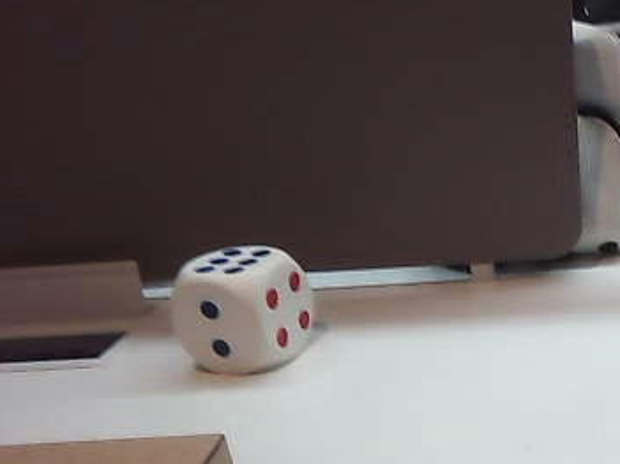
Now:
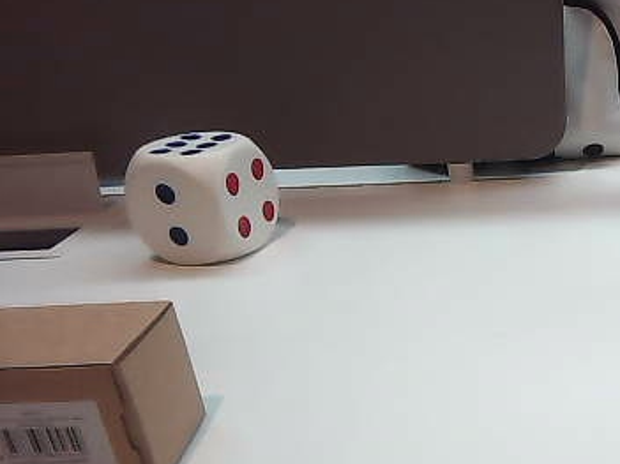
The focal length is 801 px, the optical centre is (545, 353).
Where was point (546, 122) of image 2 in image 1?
[562, 228]
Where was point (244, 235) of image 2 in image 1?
[282, 345]
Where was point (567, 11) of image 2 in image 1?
[581, 121]
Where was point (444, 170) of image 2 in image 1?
[467, 270]
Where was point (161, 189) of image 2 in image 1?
[206, 306]
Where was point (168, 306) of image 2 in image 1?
[221, 439]
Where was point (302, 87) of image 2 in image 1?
[335, 198]
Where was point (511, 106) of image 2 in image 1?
[530, 212]
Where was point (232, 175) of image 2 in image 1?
[272, 291]
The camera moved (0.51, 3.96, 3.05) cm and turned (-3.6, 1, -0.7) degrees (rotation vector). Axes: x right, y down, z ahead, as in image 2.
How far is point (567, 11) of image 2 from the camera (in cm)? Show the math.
Same point in image 1: (581, 121)
Lens distortion: small
Without the rotation = (581, 121) rotated by (3.6, -1, 0.7) degrees = (571, 66)
Parallax in y = 66 - 11 = 55 px
Pixels from centre = 66 - 353 = -287 px
Depth = (focal length * move down - pixels from centre * move ahead) / parallax = (801 * 3.96 - (-287) * 3.05) / 55 = (3171.96 - (-875.35)) / 55 = 4047.31 / 55 = 73.6 cm
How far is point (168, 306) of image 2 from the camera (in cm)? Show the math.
Same point in image 1: (221, 439)
Lens distortion: small
Without the rotation = (221, 439) rotated by (3.6, -1, 0.7) degrees = (205, 385)
Parallax in y = 385 - 306 = 79 px
Pixels from centre = 385 - 353 = 32 px
Depth = (focal length * move down - pixels from centre * move ahead) / parallax = (801 * 3.96 - 32 * 3.05) / 79 = (3171.96 - 97.6) / 79 = 3074.36 / 79 = 38.9 cm
